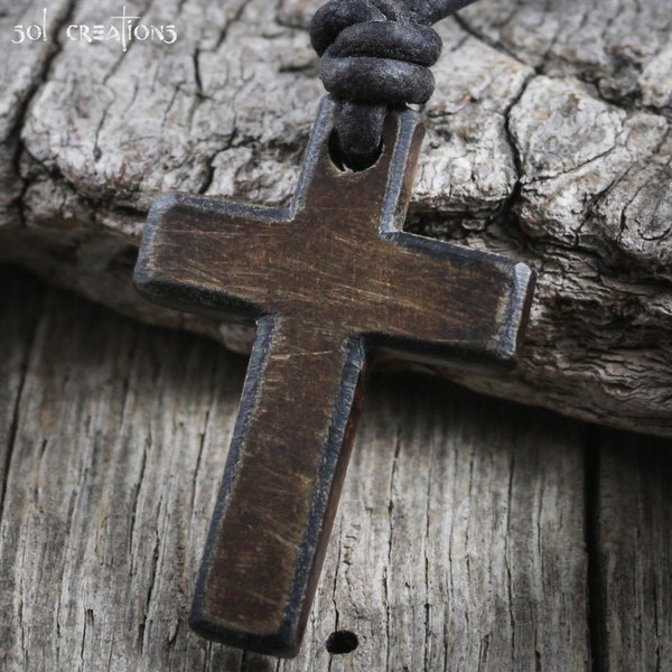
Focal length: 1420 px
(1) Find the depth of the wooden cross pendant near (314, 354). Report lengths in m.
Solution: approximately 0.111 m
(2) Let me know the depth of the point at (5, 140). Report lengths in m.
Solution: approximately 0.124 m
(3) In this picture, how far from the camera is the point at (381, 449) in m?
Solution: approximately 0.125 m
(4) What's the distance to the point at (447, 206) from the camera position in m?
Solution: approximately 0.118 m
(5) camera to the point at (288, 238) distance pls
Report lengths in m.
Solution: approximately 0.113 m
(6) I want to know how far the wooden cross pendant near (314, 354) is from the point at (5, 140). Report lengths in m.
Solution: approximately 0.036 m
